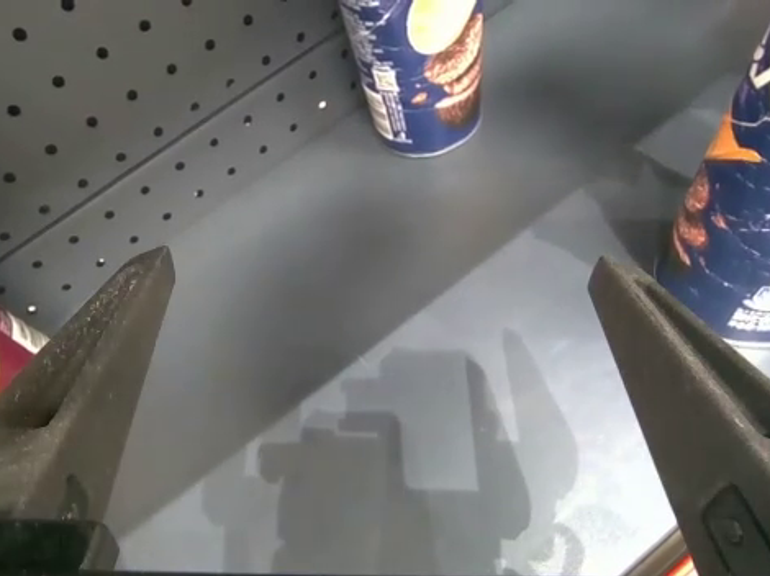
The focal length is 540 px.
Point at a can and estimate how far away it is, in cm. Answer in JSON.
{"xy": [416, 38], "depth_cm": 26.6}
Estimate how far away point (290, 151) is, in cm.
35.8
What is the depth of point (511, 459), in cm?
23.2
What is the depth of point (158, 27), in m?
0.27
